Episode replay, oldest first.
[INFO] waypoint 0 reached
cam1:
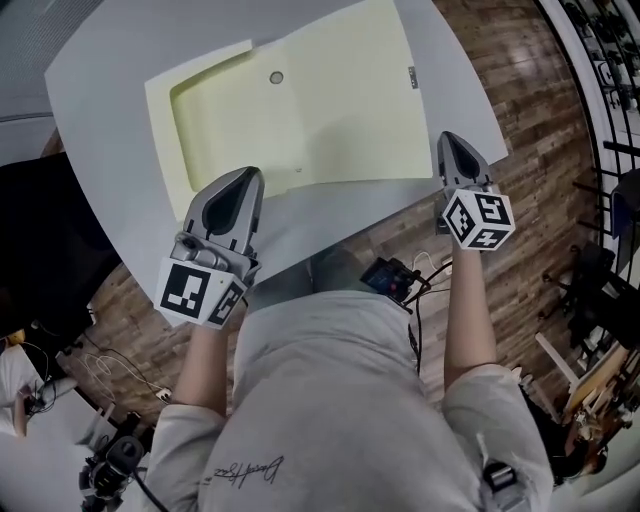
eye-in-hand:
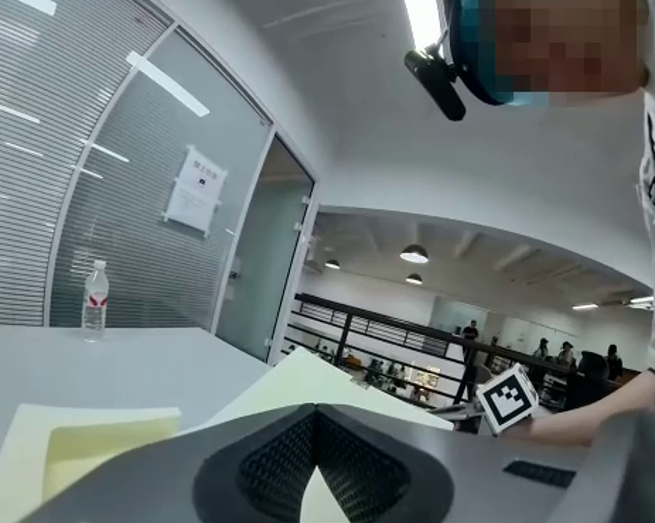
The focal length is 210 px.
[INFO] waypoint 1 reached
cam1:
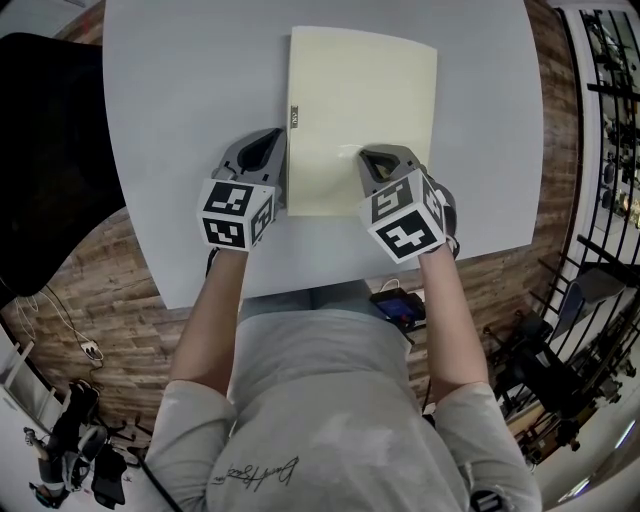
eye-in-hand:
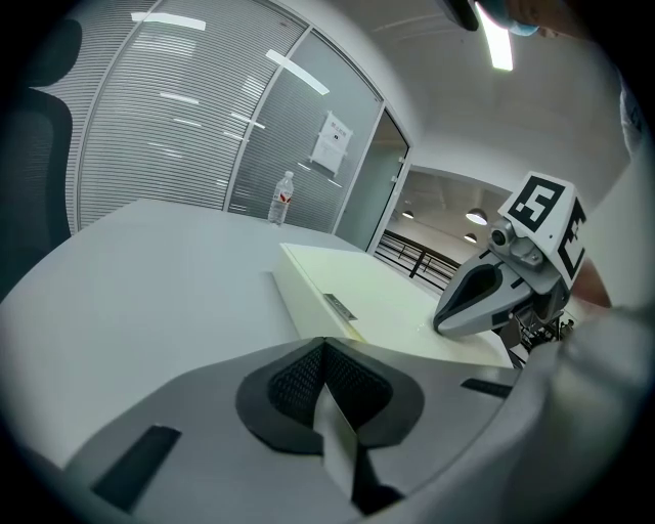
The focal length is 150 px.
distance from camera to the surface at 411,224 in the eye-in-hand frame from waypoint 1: 4.87m.
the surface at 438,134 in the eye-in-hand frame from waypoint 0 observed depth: 2.24m.
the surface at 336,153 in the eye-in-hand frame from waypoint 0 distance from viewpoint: 2.72m.
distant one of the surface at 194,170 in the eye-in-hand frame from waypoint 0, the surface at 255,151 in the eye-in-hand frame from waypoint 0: The surface at 255,151 in the eye-in-hand frame from waypoint 0.
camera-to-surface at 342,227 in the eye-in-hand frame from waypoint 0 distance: 5.46m.
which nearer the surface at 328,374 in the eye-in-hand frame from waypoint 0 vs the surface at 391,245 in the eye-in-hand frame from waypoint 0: The surface at 328,374 in the eye-in-hand frame from waypoint 0.
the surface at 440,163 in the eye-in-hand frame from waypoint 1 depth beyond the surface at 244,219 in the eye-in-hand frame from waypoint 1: 1.11m.
